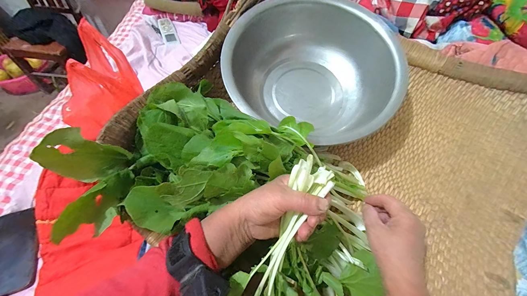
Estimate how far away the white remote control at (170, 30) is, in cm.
84.3
